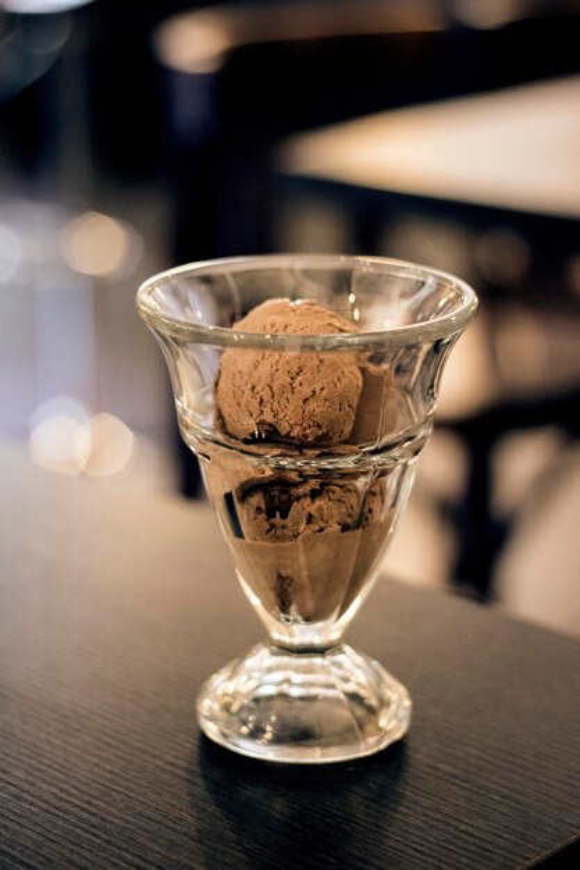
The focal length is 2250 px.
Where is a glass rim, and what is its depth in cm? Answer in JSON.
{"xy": [306, 342], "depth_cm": 61.0}
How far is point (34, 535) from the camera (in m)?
0.81
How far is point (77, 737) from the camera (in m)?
0.66
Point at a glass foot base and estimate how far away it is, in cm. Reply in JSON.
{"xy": [303, 705], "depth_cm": 67.0}
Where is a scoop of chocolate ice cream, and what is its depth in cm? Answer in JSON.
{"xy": [290, 380], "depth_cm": 63.2}
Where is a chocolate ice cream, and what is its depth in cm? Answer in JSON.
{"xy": [294, 502], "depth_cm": 63.9}
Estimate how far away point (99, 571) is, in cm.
77.9
